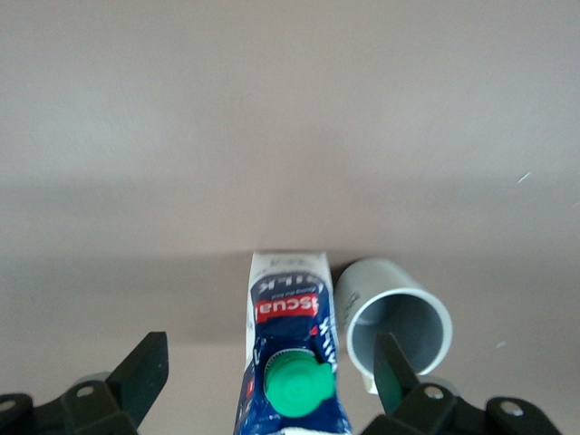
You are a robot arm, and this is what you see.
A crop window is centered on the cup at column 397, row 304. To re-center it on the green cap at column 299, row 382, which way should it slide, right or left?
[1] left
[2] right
1

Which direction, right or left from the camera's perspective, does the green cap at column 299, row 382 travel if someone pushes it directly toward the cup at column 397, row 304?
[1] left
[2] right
2

